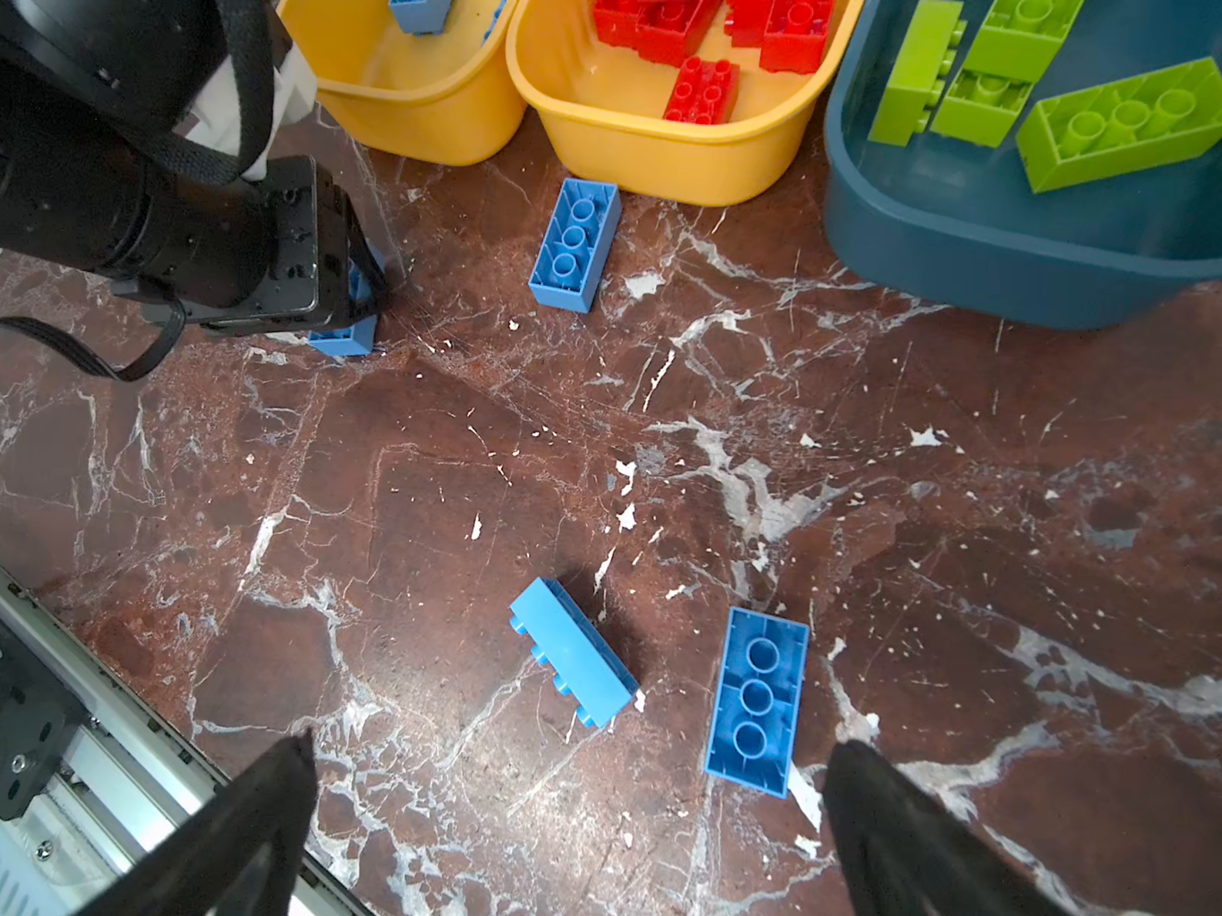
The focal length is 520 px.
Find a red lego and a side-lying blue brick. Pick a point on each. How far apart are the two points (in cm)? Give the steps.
Red lego: at (795, 40), depth ≈ 27.4 cm
Side-lying blue brick: at (590, 206), depth ≈ 28.9 cm
Gap across the image ≈ 13.1 cm
Depth gap = 28.9 − 27.4 = 1.5 cm
Total distance = √(gap across the image² + depth gap²) = √(13.1² + 1.5²) = 13.2 cm
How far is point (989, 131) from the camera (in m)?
0.247
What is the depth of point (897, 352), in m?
0.252
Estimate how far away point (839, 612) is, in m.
0.235
